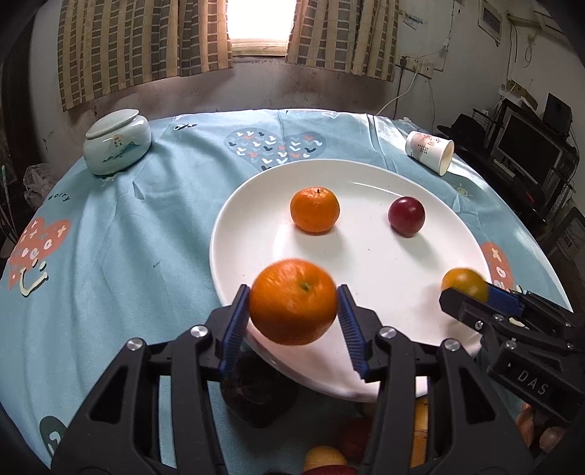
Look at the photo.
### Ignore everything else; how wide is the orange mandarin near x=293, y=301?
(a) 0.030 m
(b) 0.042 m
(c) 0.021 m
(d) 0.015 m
b

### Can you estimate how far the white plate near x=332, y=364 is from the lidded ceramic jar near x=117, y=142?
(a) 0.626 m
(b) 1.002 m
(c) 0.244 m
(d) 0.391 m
d

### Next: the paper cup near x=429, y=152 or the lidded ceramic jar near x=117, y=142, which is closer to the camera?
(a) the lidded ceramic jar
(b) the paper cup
a

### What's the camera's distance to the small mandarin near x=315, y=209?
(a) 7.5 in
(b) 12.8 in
a

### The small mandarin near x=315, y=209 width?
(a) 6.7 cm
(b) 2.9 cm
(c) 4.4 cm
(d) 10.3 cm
c

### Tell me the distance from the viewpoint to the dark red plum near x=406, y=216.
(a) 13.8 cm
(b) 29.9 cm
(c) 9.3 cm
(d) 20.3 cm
d

